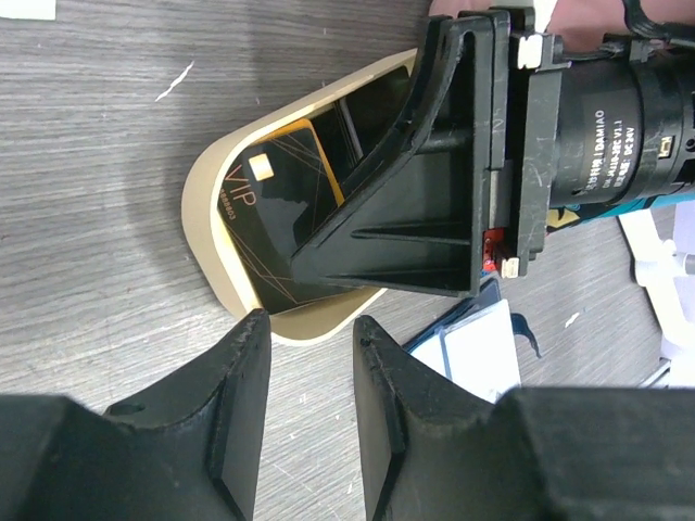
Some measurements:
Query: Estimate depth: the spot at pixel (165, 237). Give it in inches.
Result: The z-distance from the camera to the spot at pixel (165, 237) is 8.3 inches.
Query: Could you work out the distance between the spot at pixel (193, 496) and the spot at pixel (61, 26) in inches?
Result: From the spot at pixel (193, 496) to the spot at pixel (61, 26) it is 7.4 inches.
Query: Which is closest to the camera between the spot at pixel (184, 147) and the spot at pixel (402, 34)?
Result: Looking at the spot at pixel (184, 147) and the spot at pixel (402, 34), what sits nearer the lens is the spot at pixel (184, 147).
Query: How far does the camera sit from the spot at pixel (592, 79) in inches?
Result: In camera coordinates, the spot at pixel (592, 79) has a depth of 6.8 inches.
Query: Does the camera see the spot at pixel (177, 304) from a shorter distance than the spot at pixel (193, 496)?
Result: no
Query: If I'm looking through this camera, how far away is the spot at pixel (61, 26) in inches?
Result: The depth at the spot at pixel (61, 26) is 6.8 inches.
